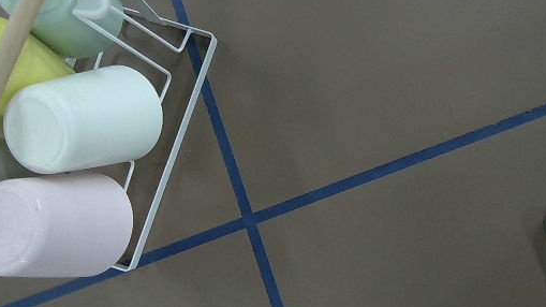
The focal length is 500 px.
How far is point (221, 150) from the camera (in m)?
0.460
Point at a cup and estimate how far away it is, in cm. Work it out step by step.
Pixel: (91, 118)
Edge pixels: (74, 75), (92, 167)
Size in pixels = sqrt((92 - 74)^2 + (167 - 75)^2) = 94 px
True size ≈ 6.3 cm
Depth = focal length * true size / size in pixels = 500 * 6.3 / 94 = 33.5 cm
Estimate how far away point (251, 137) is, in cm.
46.0
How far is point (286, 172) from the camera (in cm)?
45.1
